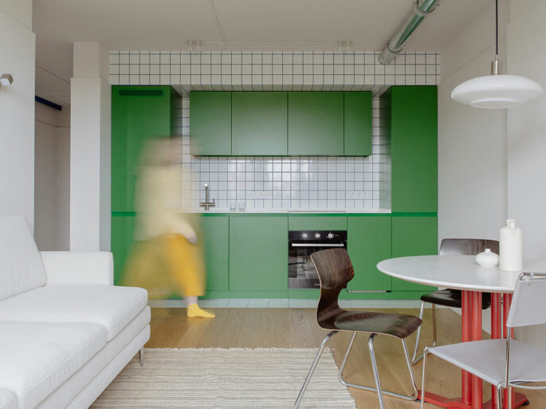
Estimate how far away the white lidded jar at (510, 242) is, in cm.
195.2
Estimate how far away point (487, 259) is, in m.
2.000
